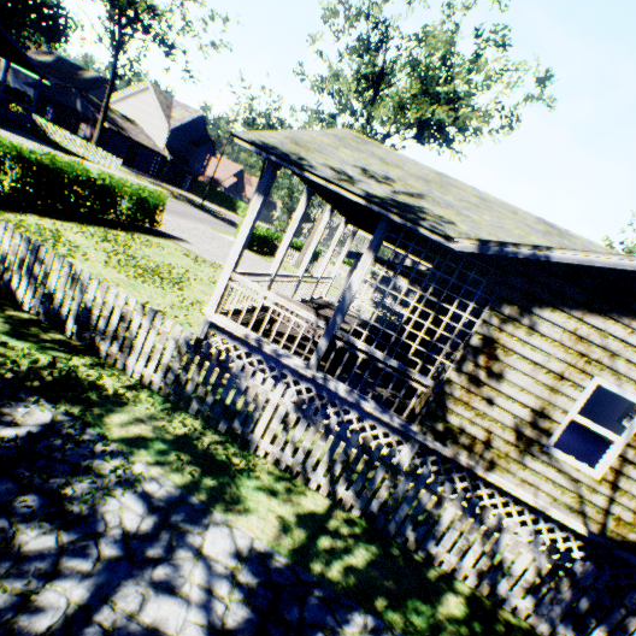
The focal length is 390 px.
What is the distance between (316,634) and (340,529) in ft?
5.52

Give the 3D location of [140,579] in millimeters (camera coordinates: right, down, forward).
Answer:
(-1682, 2484, 3579)

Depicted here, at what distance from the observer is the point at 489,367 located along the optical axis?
6.98 m

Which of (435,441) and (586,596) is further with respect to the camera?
(435,441)

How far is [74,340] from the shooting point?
22.9 ft

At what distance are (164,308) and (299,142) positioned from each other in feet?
18.0

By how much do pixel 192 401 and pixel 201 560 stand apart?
2.78 metres

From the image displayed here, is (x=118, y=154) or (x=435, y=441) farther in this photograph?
(x=118, y=154)

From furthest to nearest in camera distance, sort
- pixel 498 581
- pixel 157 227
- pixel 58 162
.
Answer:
pixel 157 227
pixel 58 162
pixel 498 581

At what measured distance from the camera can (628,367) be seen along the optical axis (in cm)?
642

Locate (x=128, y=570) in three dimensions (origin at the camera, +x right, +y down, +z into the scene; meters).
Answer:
(-1.81, 2.41, 3.62)

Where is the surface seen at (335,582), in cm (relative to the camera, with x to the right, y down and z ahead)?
(21, 322, 455)

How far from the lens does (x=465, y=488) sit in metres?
8.60

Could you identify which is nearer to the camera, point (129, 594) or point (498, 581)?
point (129, 594)

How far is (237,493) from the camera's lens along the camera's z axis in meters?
5.23

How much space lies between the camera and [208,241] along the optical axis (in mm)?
24989

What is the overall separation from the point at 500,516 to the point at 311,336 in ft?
16.4

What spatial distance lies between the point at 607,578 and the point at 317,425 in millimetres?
4433

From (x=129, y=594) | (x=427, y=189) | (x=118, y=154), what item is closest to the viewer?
(x=129, y=594)

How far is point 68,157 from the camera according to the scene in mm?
31145

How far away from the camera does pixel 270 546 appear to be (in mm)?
4630

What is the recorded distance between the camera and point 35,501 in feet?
12.6

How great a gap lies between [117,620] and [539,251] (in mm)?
7015
